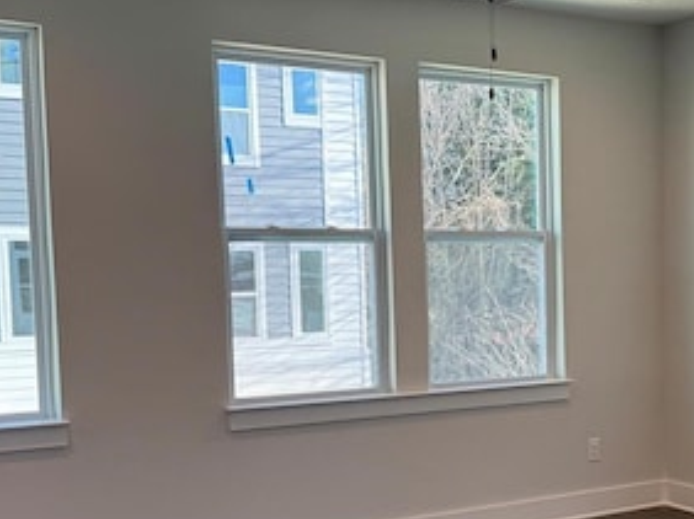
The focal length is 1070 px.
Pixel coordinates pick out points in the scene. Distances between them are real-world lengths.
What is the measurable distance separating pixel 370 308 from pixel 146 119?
1324 millimetres

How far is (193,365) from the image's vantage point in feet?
15.2

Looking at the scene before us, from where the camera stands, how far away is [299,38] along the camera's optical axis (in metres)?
4.89

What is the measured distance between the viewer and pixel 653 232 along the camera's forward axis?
5761 millimetres

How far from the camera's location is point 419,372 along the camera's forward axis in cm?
510

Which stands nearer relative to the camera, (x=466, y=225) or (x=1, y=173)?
(x=1, y=173)

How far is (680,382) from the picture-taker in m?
5.65

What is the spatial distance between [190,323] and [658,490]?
9.18 ft

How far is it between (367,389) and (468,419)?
1.82ft

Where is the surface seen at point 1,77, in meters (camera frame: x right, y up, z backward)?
(-1.33, 0.70, -4.47)

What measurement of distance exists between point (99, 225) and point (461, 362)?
1.86 metres

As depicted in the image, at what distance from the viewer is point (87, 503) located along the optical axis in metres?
4.43

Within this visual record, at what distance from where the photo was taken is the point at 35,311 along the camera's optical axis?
14.5ft

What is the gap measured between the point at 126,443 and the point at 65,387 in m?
0.34

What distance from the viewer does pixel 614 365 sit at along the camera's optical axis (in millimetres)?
5637

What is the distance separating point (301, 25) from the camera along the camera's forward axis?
4903 mm

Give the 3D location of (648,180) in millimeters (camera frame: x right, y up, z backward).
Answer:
(1653, 435, -5757)

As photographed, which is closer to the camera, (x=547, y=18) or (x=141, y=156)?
(x=141, y=156)

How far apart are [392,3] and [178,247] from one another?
154cm

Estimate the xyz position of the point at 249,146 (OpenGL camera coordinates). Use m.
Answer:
(-0.42, 0.49, -4.87)
